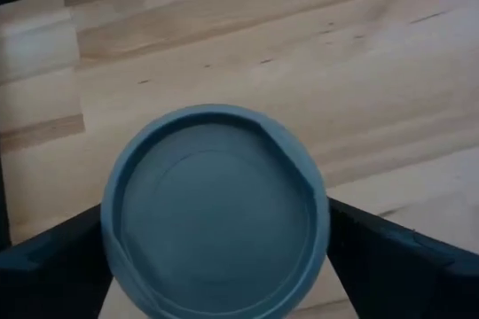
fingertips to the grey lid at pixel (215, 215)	2.8cm
